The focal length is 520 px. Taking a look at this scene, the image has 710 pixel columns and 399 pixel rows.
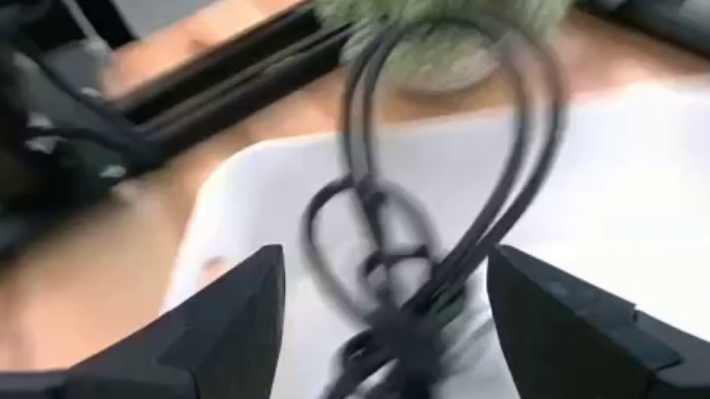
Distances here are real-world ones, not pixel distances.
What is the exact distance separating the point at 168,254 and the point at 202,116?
0.095 m

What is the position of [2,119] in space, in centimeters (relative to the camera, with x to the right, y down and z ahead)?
(-19.2, -4.4, 27.2)

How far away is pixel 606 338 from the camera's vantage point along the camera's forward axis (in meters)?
0.069

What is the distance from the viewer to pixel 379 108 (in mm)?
318

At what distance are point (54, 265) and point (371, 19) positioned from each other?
0.231 meters

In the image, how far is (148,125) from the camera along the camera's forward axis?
0.340 metres

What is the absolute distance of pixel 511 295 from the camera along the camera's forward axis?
0.095m

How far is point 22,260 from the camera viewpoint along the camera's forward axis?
309 millimetres

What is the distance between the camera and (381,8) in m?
0.241

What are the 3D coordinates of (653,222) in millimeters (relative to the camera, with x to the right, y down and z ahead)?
(113, 9, 197)

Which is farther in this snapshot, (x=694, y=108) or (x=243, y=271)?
(x=694, y=108)

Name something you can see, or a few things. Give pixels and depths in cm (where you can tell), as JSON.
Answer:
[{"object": "thin black cable", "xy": [389, 323]}, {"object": "white bin", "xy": [666, 206], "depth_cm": 18.7}]

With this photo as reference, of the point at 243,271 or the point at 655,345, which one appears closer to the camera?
the point at 655,345

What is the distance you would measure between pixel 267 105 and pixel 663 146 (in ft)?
0.788

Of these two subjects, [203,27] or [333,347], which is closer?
[333,347]

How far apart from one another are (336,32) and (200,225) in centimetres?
20.9

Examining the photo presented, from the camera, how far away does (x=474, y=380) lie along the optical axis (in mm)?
199

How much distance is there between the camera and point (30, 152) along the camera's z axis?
0.294 meters
